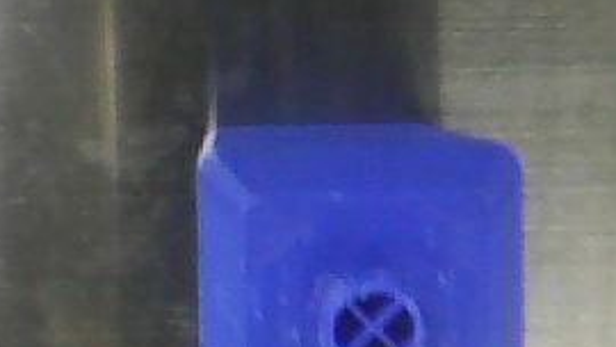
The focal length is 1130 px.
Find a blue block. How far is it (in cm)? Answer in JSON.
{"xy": [359, 243], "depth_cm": 14.5}
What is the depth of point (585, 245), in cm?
21.8
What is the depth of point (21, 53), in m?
0.208
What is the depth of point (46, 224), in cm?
20.7
